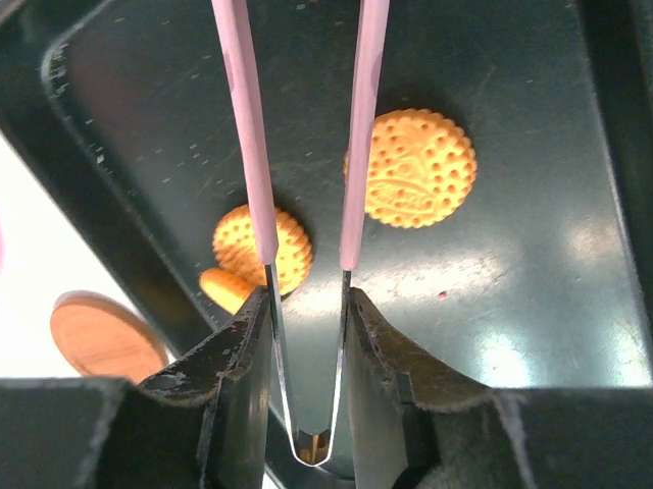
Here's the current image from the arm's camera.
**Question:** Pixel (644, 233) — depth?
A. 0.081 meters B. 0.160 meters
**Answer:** B.

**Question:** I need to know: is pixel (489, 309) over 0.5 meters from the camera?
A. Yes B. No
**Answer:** B.

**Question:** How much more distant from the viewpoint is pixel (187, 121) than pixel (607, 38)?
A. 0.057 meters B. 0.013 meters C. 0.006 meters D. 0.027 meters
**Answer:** A.

